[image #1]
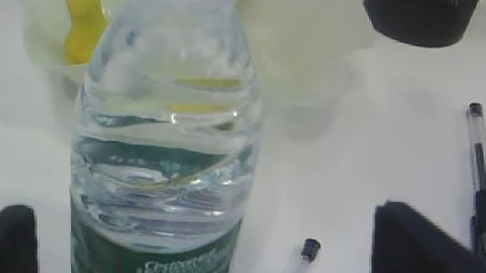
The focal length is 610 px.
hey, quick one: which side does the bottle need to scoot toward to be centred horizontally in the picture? right
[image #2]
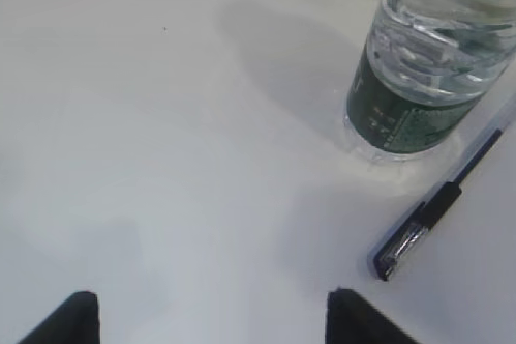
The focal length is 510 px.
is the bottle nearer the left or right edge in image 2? right
